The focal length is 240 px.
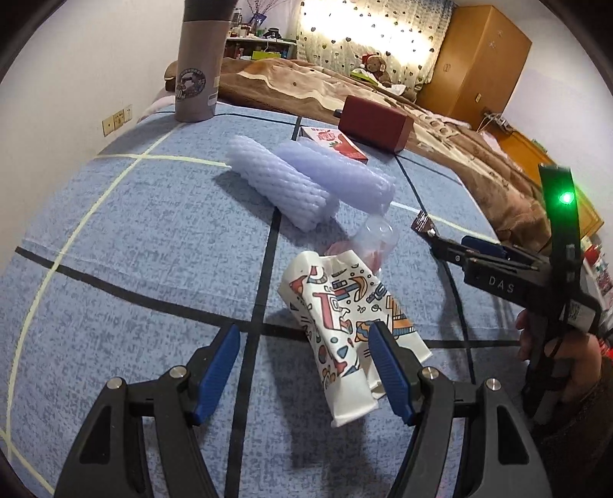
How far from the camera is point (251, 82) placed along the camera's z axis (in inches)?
21.14

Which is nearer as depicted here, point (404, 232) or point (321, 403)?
point (321, 403)

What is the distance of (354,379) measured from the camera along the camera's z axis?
0.077 m

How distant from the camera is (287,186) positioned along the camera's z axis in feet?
0.538

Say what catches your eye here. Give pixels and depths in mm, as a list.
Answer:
- crushed paper cup [341, 318]: 95 mm
- blue tablecloth [134, 249]: 130 mm

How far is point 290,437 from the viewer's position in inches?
3.59

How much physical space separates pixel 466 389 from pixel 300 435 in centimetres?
7.8

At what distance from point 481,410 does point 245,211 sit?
18.7 cm

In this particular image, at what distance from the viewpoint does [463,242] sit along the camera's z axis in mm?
221

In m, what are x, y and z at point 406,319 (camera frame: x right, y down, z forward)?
(0.059, 0.031, 0.123)

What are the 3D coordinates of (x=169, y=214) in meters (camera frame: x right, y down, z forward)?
(-0.101, -0.038, 0.156)

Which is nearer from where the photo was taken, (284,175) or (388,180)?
(388,180)

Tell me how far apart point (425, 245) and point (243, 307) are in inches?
6.88

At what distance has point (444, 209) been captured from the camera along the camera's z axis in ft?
0.866

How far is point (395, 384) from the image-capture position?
7.6cm

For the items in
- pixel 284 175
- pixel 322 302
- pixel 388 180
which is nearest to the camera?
pixel 322 302

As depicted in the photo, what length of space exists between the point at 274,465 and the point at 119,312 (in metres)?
0.117

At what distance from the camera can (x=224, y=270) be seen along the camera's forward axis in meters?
0.140
